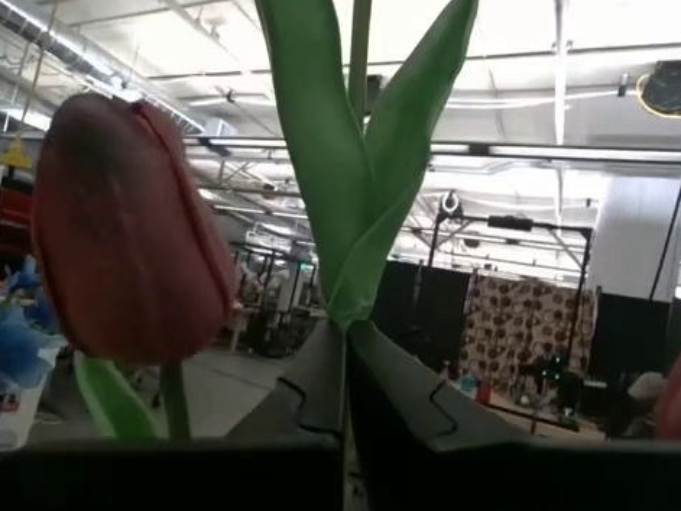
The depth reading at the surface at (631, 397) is 7 feet.
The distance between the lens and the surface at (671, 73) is 11 feet.
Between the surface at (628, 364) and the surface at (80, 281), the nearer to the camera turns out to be the surface at (80, 281).
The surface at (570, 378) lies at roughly 8 feet from the camera.
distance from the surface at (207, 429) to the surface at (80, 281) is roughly 12 feet
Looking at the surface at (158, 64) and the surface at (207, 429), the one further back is the surface at (158, 64).
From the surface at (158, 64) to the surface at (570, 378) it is 14 feet.
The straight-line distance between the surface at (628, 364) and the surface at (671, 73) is 7 feet.
